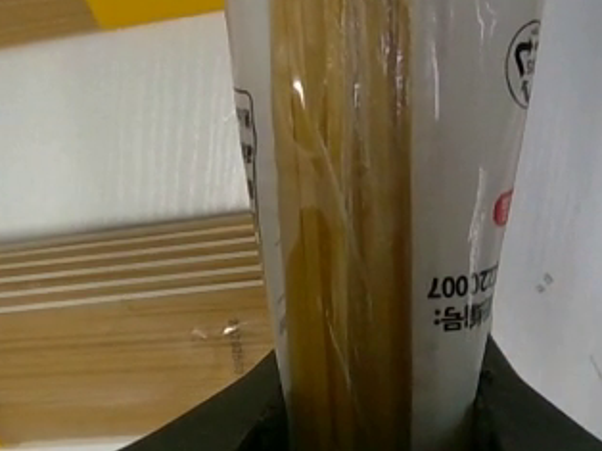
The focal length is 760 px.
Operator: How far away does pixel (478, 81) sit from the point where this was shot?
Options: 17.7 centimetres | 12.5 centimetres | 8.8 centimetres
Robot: 8.8 centimetres
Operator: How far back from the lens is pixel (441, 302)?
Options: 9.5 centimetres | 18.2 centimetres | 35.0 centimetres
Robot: 9.5 centimetres
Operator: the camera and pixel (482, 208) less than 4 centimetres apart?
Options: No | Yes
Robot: No
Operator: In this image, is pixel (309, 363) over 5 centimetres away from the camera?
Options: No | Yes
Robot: Yes
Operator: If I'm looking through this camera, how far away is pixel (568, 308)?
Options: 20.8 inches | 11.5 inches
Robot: 11.5 inches
